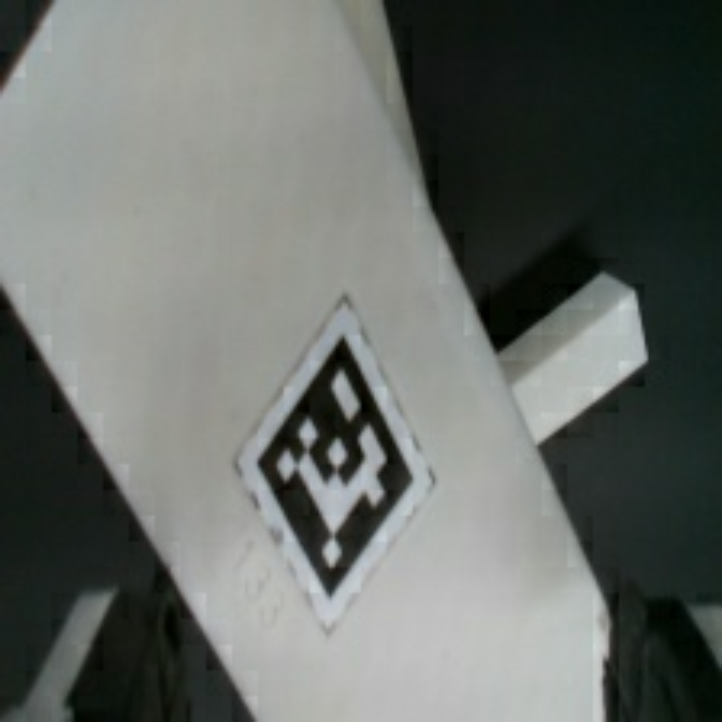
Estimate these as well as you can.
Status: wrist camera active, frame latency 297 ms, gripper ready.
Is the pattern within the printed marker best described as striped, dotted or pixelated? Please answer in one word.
Pixelated

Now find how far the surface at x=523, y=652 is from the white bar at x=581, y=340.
155mm

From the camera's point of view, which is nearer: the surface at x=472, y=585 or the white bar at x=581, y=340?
The surface at x=472, y=585

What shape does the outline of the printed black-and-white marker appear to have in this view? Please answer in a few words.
A diamond

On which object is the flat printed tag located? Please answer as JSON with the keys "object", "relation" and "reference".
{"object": "printed tag", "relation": "on", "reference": "large white panel"}

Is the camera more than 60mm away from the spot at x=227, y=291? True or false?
True

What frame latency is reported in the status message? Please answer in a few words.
297 ms

